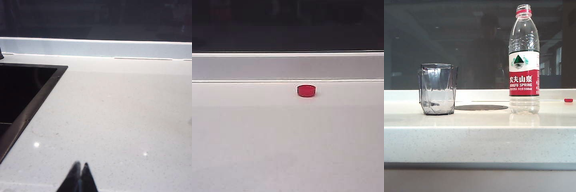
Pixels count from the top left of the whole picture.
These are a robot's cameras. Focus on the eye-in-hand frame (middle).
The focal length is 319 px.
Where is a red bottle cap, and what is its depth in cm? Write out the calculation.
Location: (307, 90)
Edges: (296, 91), (316, 91)
Apparent size = 316 - 296 = 20 px
True size ≈ 3.4 cm
Depth = focal length × true size / apparent size = 319 × 3.4 / 20 = 54.2 cm
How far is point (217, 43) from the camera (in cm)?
64.1
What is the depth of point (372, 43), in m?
0.642
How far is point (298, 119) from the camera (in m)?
0.473
